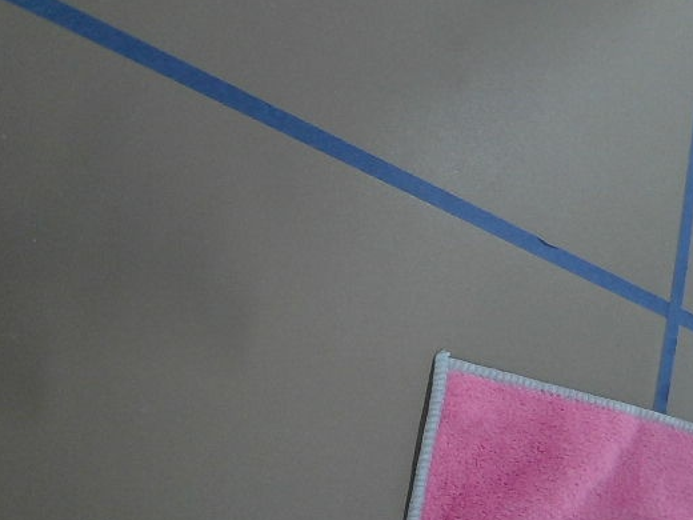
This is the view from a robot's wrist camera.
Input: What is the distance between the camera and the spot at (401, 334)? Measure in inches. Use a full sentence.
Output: The range from the camera to the spot at (401, 334) is 11.4 in.
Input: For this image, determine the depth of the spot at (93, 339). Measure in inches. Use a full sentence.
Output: Along the camera's viewing axis, the spot at (93, 339) is 9.4 in out.
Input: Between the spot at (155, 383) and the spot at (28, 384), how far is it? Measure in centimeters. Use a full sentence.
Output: In the real scene, the spot at (28, 384) and the spot at (155, 383) are separated by 4.5 cm, point to point.
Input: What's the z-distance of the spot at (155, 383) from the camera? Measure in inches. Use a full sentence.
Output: Relative to the camera, the spot at (155, 383) sits at a depth of 9.6 in.
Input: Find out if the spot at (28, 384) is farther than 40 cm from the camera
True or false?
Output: false
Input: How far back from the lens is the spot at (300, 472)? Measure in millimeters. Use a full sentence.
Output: The distance between the lens and the spot at (300, 472) is 260 mm.
